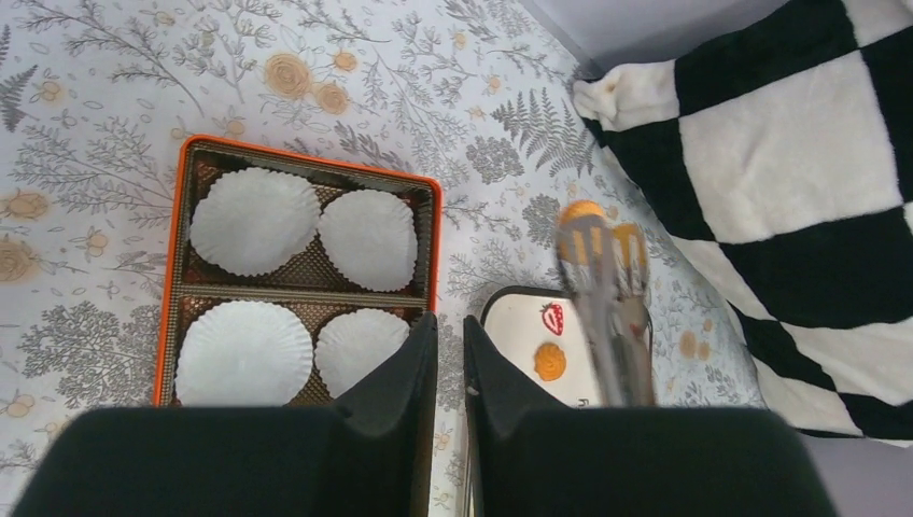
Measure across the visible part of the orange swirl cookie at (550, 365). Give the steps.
Actual size ≈ 4.2 cm
Edges: (550, 343), (550, 380)
Apparent size = 380 − 343 = 37 px
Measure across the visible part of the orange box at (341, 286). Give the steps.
Actual size ≈ 20.4 cm
Edges: (167, 268), (436, 297)
Apparent size = √((436 − 167)² + (297 − 268)²) = 271 px
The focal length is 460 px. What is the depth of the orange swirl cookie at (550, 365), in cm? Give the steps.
Distance from the camera = focal length × actual size ÷ apparent size = 460 × 4.2 ÷ 37 = 52.2 cm
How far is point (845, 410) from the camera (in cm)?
62.7
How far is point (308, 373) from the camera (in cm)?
38.0
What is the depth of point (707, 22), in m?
0.485
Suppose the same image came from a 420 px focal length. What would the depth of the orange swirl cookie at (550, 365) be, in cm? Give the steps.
Distance from the camera = focal length × actual size ÷ apparent size = 420 × 4.2 ÷ 37 = 47.7 cm
